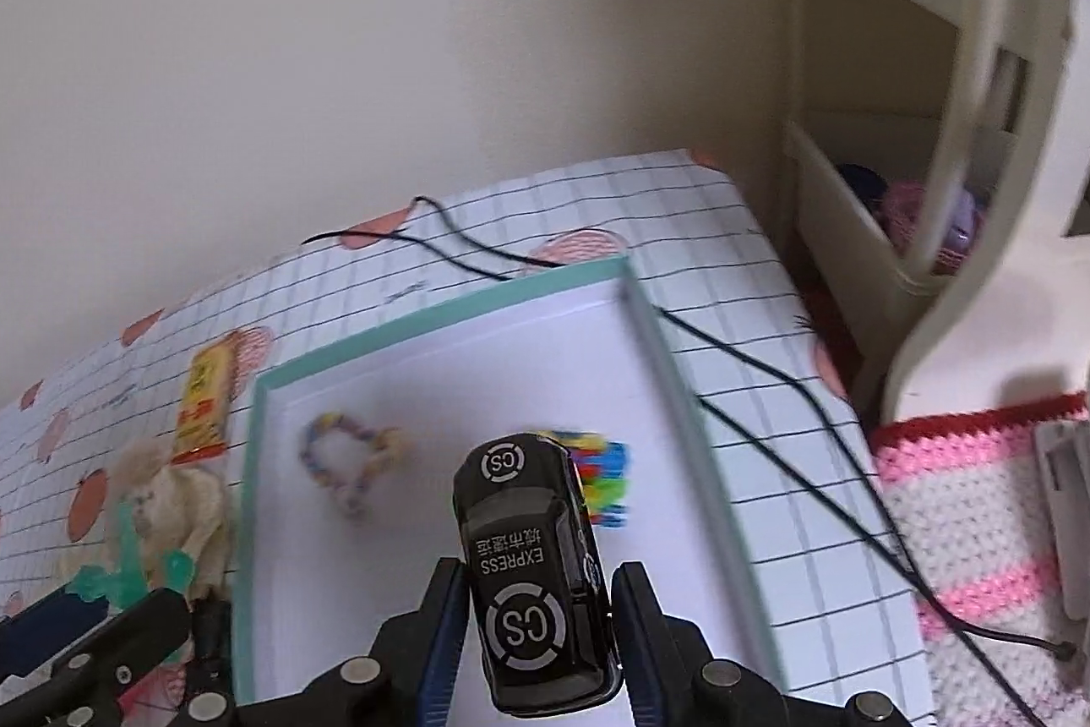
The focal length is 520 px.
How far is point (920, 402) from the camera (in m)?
0.201
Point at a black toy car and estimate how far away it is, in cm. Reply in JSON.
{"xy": [541, 603], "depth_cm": 10.1}
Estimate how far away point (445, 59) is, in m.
0.318
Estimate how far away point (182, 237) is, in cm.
41.5
